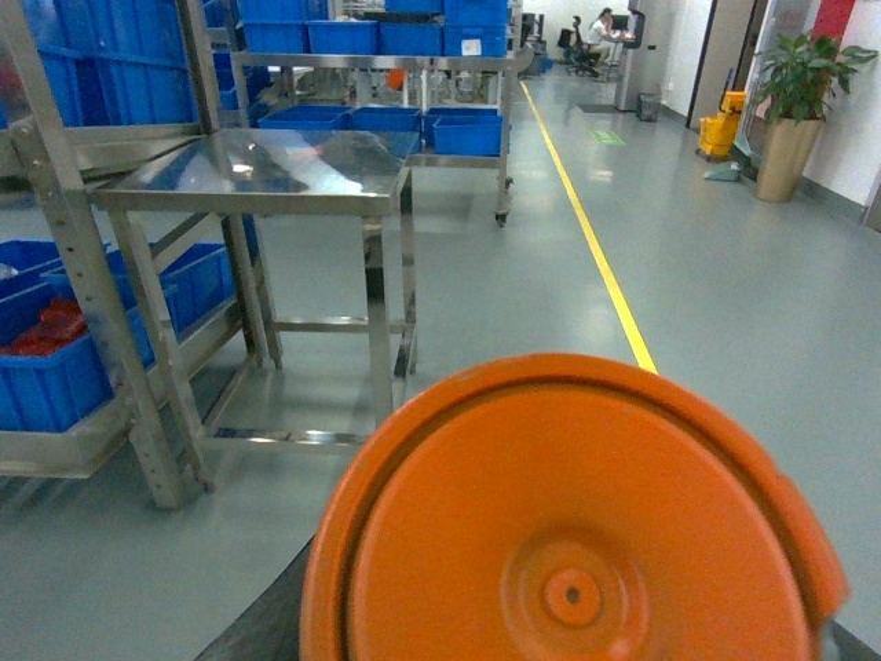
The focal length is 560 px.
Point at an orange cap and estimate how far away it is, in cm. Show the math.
Pixel: (578, 523)
Opposite edges: (326, 506), (810, 506)
Size in the image = 810 - 326 = 484 px
Real size ≈ 6.5 cm
Distance = focal length * real size / size in the image = 560 * 6.5 / 484 = 7.5 cm
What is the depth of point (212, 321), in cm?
163.4
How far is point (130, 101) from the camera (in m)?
1.245
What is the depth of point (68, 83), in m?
1.113
